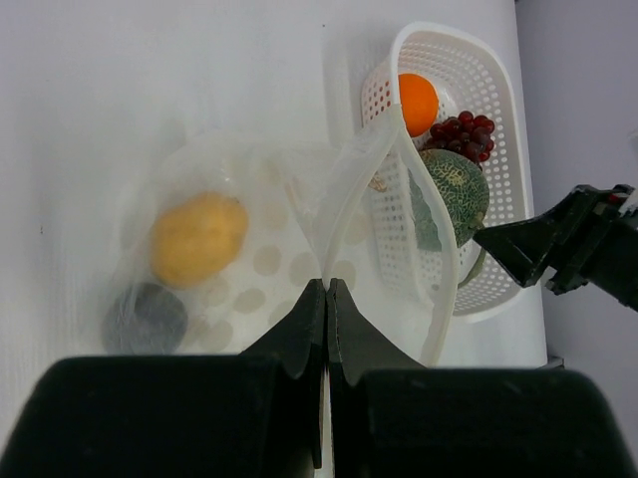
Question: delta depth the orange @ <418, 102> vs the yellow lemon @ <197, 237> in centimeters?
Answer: 12.5 centimetres

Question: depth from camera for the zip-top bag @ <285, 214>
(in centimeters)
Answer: 42.3 centimetres

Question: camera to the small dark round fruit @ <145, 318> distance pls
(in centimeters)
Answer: 33.8 centimetres

